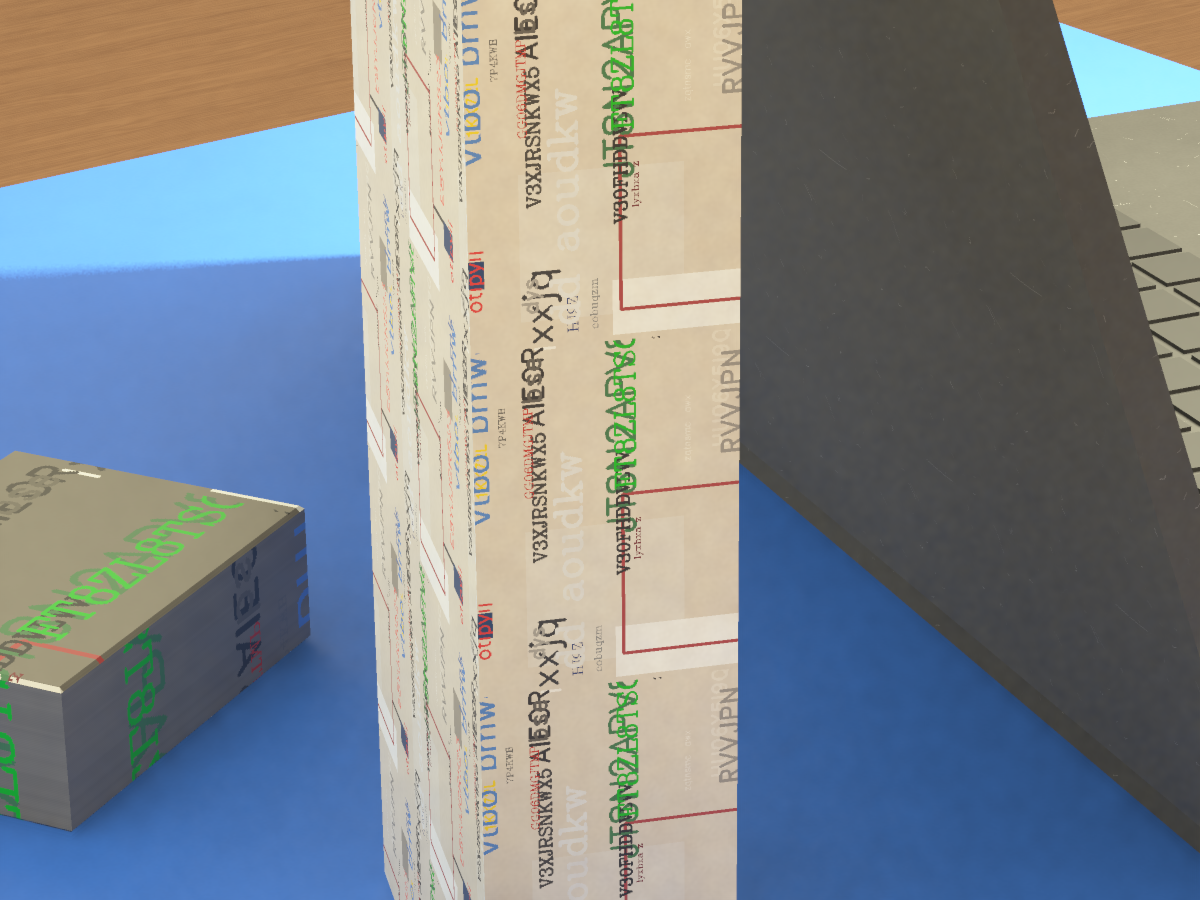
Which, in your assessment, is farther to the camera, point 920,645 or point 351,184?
point 351,184

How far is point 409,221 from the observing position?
51.5cm

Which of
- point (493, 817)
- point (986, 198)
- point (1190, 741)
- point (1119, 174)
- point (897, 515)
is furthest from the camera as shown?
point (1119, 174)

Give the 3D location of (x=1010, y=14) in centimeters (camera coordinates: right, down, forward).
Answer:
(5.9, -6.3, 50.9)

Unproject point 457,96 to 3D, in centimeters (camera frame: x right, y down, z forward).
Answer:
(-1.9, -4.7, 46.7)

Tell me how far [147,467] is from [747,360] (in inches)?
5.50

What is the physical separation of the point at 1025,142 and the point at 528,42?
9.7cm

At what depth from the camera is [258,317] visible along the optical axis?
2.811 feet

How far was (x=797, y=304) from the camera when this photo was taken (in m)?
0.674

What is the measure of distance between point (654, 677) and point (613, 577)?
17 mm

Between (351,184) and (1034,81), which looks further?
(351,184)

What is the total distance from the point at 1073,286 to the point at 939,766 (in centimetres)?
13.8

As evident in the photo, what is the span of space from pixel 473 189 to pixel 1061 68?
99mm

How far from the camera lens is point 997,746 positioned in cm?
65.3

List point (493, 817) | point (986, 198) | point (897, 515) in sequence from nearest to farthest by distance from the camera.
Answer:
point (493, 817)
point (986, 198)
point (897, 515)

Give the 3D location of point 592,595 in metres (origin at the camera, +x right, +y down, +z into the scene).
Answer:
(-0.001, 0.020, 0.495)

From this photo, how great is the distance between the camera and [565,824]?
1.669 ft

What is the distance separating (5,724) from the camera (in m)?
0.624

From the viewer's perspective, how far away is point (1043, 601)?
62.7cm

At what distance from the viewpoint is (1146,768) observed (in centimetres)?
62.1

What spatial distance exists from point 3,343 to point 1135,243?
274 mm

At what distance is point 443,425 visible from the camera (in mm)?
504
